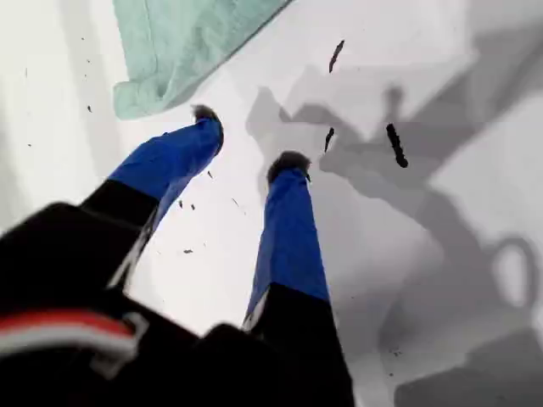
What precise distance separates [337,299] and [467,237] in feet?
0.217

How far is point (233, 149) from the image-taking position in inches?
8.41

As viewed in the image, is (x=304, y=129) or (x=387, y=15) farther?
(x=304, y=129)

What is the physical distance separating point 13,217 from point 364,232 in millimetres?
327

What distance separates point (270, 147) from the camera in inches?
7.91

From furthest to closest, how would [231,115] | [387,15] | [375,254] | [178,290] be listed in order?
[178,290] → [231,115] → [375,254] → [387,15]

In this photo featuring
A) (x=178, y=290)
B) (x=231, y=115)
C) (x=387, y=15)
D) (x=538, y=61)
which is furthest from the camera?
(x=178, y=290)

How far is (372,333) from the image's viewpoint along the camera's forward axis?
0.191m

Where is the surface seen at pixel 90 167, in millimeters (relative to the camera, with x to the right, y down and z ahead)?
(-123, -25, 288)

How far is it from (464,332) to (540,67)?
10.1 cm

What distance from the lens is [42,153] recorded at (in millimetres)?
319

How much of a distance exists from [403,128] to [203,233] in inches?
5.01

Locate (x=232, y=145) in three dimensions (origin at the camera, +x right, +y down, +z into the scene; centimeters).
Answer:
(-1.9, -3.0, 21.4)

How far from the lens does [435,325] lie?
0.570 feet

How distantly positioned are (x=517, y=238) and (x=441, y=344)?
55 mm

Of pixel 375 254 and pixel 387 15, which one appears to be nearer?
pixel 387 15

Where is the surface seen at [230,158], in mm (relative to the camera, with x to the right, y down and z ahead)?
(-20, -23, 217)

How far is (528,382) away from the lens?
0.157m

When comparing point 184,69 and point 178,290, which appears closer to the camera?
point 184,69

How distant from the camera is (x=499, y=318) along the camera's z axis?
0.522 ft

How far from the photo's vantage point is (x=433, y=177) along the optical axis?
0.532 feet

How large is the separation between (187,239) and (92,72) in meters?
0.123

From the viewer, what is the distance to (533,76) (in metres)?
0.137
